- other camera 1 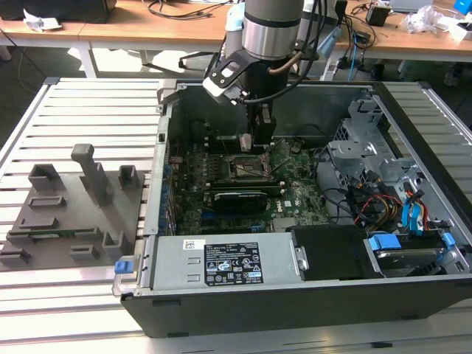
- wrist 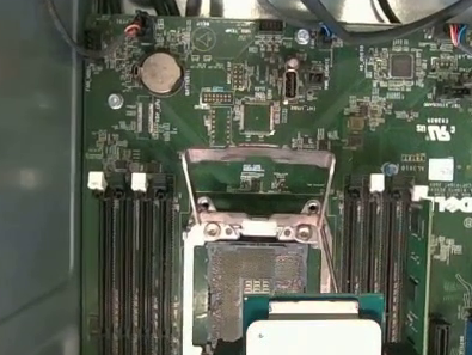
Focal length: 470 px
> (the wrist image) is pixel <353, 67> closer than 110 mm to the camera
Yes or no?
No.
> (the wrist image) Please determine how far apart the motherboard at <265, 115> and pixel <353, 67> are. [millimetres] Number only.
52
